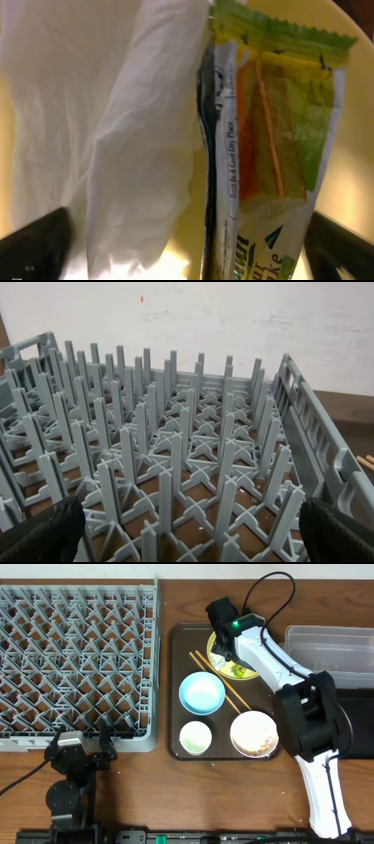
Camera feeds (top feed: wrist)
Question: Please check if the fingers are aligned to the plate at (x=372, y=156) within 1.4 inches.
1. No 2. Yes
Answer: 1

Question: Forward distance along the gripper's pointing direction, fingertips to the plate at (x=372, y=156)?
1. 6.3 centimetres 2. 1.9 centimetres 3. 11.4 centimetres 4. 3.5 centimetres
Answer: 2

